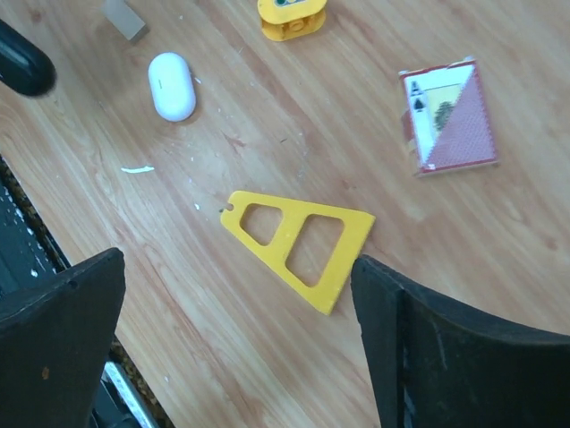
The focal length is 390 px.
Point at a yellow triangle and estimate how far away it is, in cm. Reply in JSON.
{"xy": [321, 295], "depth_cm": 33.3}
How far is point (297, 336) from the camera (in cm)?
34.8
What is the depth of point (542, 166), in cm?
33.5
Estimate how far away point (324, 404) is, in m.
0.340
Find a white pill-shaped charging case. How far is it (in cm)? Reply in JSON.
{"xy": [171, 82], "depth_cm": 35.8}
